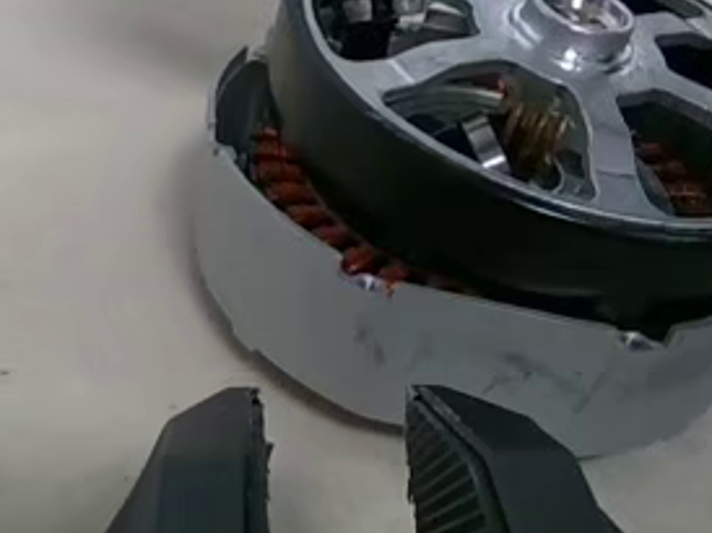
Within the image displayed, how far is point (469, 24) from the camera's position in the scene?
161mm

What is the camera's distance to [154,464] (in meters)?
0.080

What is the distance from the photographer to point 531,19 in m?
0.155

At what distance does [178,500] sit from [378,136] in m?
0.067

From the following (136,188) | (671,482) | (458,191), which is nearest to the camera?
(458,191)

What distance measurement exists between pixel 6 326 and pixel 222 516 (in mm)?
88

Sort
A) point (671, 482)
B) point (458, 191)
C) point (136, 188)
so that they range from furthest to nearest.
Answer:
point (136, 188)
point (671, 482)
point (458, 191)

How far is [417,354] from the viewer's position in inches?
5.27

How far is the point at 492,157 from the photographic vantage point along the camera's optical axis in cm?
15.1

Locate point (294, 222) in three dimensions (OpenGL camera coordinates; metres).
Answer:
(-0.008, 0.006, -0.137)

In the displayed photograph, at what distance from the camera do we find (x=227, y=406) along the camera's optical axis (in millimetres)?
91

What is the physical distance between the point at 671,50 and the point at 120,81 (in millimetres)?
109

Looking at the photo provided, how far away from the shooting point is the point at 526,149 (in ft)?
0.503

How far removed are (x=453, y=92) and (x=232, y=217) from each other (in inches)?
1.44

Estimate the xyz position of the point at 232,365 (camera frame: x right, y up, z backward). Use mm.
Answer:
(-18, -15, -150)

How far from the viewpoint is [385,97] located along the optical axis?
0.465 feet

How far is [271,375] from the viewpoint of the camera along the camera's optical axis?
0.149 metres

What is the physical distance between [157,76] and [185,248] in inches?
2.43

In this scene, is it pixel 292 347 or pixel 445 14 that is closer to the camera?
pixel 292 347

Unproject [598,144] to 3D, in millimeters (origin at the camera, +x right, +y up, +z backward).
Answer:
(33, 16, -145)

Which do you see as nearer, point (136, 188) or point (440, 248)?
point (440, 248)

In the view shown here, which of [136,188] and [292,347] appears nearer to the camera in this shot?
[292,347]

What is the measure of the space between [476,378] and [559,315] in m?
0.014
